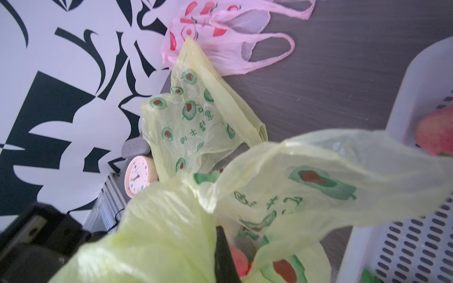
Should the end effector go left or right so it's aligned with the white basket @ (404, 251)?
right
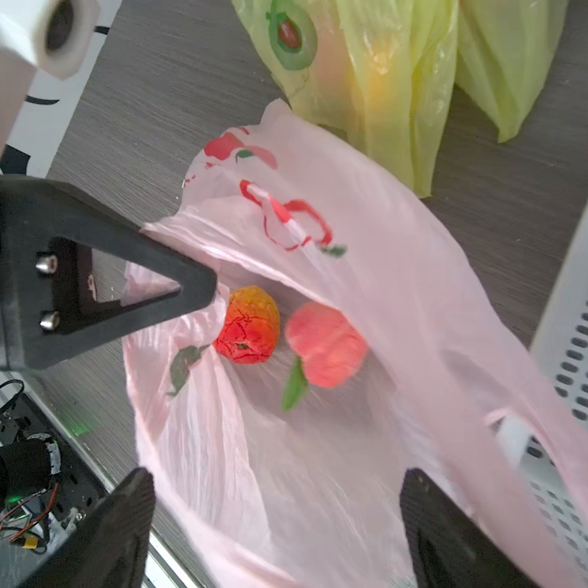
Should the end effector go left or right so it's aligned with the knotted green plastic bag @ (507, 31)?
right
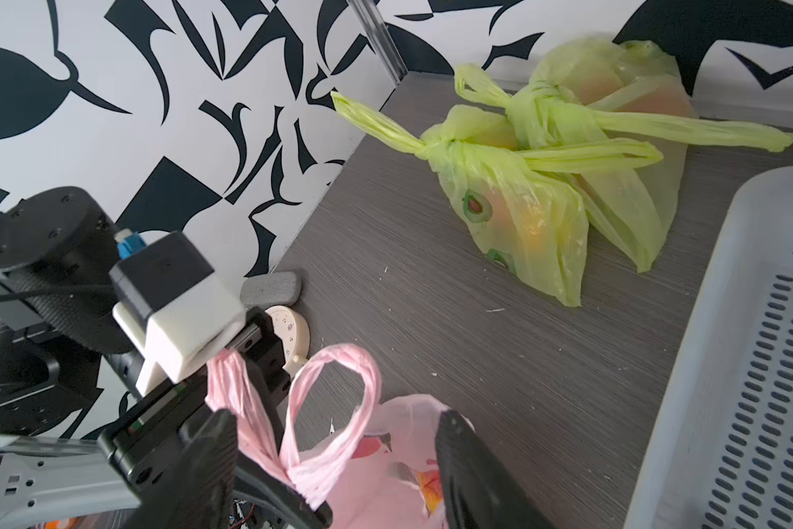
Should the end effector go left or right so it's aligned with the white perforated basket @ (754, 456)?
right
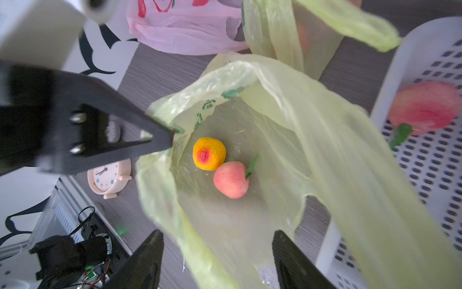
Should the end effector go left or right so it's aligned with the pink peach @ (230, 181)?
right
